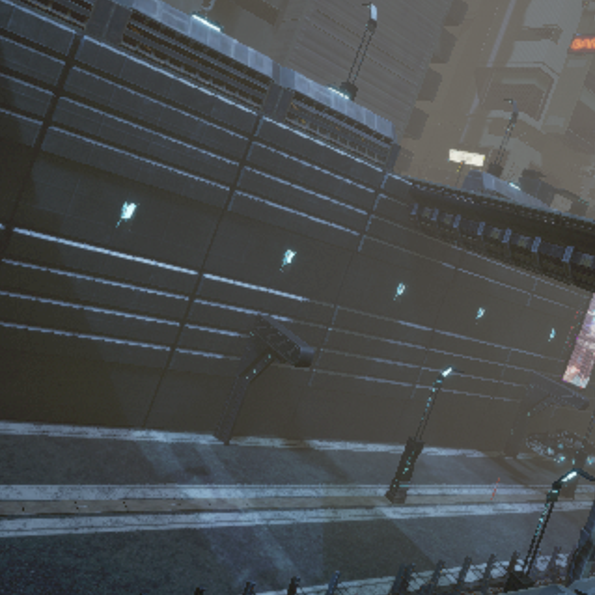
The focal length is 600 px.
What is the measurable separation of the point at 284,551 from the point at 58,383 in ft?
29.7

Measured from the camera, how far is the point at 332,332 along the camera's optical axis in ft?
83.9

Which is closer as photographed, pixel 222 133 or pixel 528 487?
pixel 222 133

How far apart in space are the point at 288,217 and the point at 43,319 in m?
8.61

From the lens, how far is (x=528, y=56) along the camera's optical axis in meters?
53.6

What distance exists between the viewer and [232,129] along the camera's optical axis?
21.1 meters

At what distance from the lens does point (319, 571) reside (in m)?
17.8

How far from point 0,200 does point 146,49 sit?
6.28 m

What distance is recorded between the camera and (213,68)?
20.5m

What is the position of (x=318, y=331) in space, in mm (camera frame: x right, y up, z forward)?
(1018, -1293, 25189)

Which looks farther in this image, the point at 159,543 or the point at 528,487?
the point at 528,487

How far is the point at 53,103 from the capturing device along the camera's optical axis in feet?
61.4

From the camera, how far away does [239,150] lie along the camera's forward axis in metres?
21.2

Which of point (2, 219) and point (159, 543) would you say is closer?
point (159, 543)

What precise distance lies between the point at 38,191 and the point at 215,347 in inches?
315

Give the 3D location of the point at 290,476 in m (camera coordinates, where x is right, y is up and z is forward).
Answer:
(-0.05, -6.39, 22.98)

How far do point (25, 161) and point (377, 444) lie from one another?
18932 millimetres

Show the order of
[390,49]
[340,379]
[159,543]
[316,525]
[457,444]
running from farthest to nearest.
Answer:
[390,49] > [457,444] > [340,379] > [316,525] > [159,543]

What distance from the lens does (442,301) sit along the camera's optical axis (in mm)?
28405

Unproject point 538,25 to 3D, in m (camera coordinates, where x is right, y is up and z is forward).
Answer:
(23.69, 26.91, 53.34)

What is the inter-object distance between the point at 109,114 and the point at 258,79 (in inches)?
207

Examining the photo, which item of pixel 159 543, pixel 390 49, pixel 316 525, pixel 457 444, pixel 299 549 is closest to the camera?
pixel 159 543

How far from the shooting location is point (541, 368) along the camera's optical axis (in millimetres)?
33347
